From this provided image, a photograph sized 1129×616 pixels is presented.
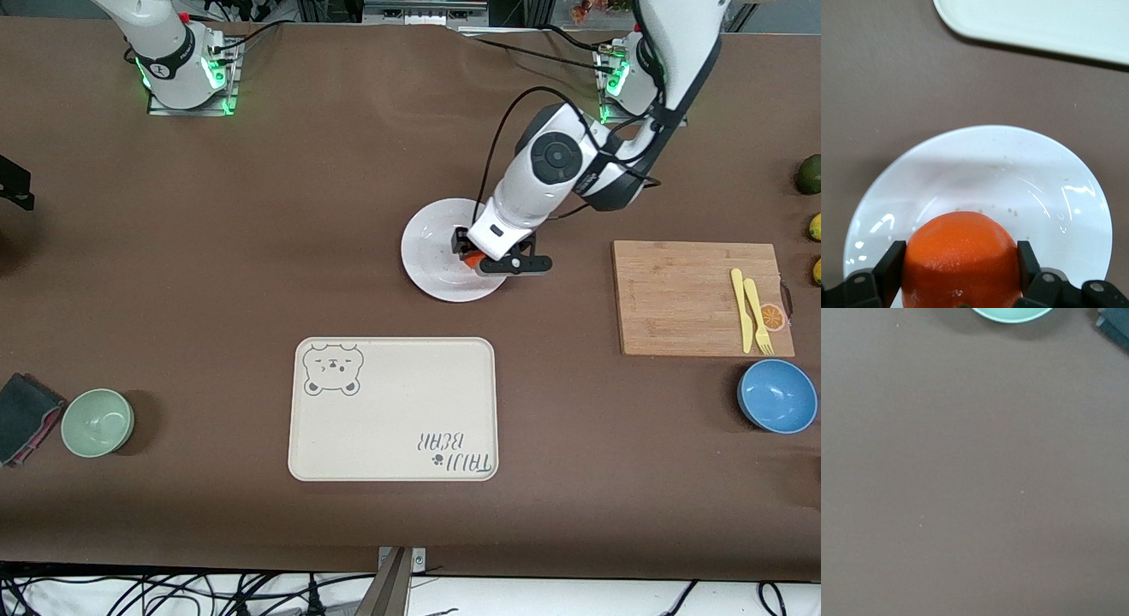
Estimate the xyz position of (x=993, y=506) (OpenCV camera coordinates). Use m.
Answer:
(0.019, 0.049, 0.562)

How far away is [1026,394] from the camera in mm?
551

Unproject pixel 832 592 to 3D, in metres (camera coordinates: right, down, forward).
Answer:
(-0.160, 0.147, 0.567)

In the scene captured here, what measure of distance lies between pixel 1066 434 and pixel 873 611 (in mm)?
289

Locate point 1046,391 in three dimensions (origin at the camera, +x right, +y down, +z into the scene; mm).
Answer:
(74, -72, 551)

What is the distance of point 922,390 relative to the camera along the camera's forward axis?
54.7 centimetres

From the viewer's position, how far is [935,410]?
0.549 m

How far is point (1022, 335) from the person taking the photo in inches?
21.43

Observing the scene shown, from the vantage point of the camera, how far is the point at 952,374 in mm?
546

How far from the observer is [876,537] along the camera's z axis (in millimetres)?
562

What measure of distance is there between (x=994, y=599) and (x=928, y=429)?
0.203 m

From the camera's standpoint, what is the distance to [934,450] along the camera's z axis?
554mm

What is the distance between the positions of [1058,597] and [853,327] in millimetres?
365

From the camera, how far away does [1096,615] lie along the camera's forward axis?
58.0 cm

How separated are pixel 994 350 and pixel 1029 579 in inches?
9.84

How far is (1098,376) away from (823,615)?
1.307 feet

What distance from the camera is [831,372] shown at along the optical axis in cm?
54.1
